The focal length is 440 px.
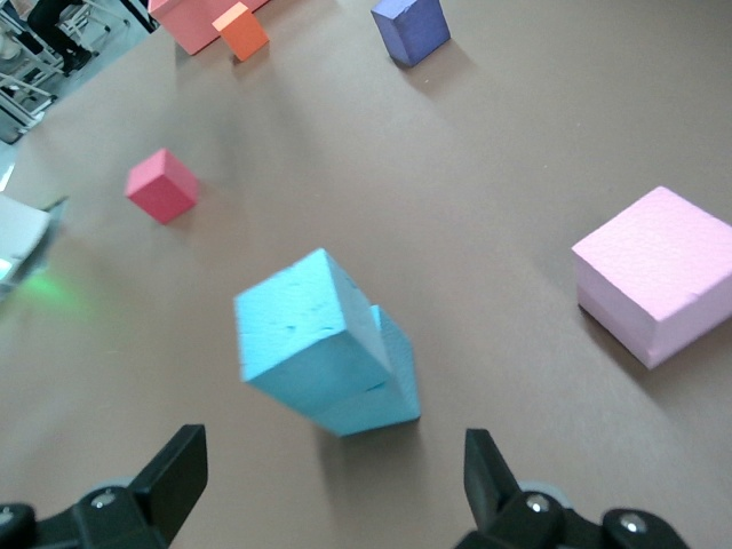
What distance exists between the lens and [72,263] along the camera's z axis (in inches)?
25.38

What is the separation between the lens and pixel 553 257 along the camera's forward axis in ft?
1.037

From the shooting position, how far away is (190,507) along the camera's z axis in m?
0.137

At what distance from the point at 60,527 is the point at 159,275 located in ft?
1.521

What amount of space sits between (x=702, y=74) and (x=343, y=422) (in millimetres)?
379

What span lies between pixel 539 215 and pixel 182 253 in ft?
1.320

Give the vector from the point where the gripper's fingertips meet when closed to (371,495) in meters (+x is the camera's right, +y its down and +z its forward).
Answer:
(0.012, 0.080, 0.117)

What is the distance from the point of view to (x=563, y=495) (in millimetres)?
234

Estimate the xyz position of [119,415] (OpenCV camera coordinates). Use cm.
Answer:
(-24.2, 13.5, 42.5)

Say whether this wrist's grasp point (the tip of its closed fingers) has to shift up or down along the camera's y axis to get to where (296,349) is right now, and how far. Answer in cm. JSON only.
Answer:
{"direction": "up", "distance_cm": 2.4}

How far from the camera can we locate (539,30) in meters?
0.460

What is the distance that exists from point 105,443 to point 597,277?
1.441 ft

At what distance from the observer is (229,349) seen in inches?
16.06

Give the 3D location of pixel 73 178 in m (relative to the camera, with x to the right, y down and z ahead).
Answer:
(-0.557, -0.184, 0.827)

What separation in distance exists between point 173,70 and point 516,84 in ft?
2.504

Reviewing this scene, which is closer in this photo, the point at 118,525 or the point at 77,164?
the point at 118,525

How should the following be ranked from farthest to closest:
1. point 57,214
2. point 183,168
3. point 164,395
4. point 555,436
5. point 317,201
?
point 57,214 > point 183,168 > point 317,201 > point 164,395 > point 555,436

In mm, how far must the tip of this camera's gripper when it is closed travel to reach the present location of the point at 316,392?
86

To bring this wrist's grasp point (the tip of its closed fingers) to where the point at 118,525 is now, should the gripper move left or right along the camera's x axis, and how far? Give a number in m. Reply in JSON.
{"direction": "left", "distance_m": 0.044}

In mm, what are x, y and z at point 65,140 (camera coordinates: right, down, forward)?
(-678, -305, 980)

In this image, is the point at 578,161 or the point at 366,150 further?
the point at 366,150

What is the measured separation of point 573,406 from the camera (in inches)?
10.17

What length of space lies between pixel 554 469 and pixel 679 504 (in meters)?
0.058

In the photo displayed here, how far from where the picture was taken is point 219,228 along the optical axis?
523 mm

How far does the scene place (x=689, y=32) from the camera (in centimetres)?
37.2

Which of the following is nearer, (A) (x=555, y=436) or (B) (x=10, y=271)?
(A) (x=555, y=436)

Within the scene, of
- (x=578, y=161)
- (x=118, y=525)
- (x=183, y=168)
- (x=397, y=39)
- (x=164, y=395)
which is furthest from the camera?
(x=183, y=168)
